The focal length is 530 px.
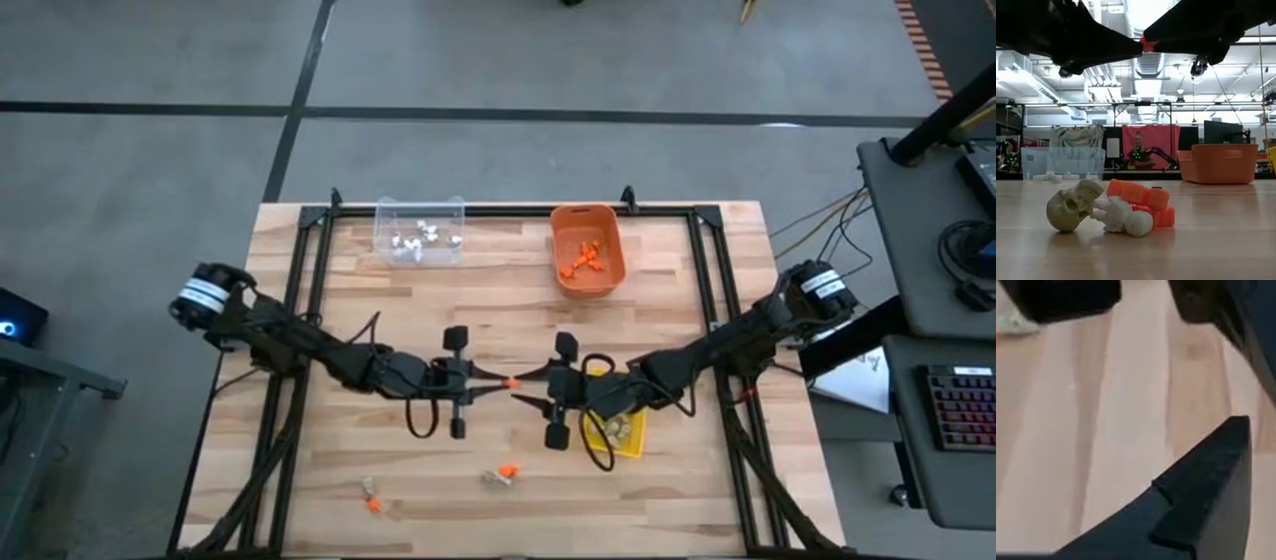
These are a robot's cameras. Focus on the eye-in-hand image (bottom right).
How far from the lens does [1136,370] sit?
1.273ft

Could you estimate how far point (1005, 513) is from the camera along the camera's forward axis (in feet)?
1.04

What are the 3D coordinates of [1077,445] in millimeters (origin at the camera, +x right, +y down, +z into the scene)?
(-33, 15, 343)

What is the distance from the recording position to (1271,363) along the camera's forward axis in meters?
0.12

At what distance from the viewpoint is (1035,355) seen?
409 millimetres

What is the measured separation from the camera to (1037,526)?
1.008 ft

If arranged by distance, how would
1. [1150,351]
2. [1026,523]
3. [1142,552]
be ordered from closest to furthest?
[1142,552], [1026,523], [1150,351]

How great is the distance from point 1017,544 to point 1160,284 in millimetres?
258

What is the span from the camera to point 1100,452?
33.8 centimetres

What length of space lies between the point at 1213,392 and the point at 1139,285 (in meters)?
0.15

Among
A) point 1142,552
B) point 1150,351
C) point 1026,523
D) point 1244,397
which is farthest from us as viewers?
point 1150,351

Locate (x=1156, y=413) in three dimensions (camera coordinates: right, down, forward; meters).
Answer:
(0.015, -0.005, 0.356)

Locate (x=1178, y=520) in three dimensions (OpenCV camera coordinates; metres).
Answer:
(0.005, 0.012, 0.068)

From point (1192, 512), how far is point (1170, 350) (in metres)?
0.34

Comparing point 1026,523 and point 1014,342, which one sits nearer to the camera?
point 1026,523

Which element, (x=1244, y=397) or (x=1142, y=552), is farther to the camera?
(x=1244, y=397)

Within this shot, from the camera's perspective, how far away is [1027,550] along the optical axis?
0.30 m

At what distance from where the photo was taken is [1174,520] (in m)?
0.07

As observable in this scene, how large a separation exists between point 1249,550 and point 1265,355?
7.16 inches

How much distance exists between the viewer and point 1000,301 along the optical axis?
46.3 centimetres

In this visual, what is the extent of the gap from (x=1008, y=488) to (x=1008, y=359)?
11.5cm
